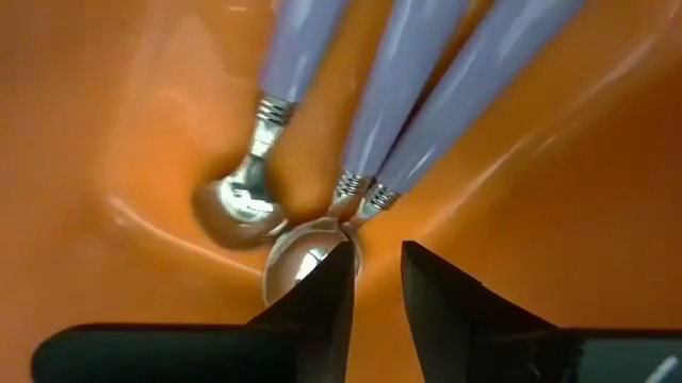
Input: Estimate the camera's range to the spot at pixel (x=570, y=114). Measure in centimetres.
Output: 10.6
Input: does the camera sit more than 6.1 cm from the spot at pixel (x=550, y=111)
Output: Yes
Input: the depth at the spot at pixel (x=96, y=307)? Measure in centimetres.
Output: 11.3
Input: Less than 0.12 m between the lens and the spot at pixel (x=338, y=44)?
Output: Yes
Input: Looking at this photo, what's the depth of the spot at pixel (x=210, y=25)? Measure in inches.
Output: 3.5
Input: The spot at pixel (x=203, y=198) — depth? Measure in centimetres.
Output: 12.0
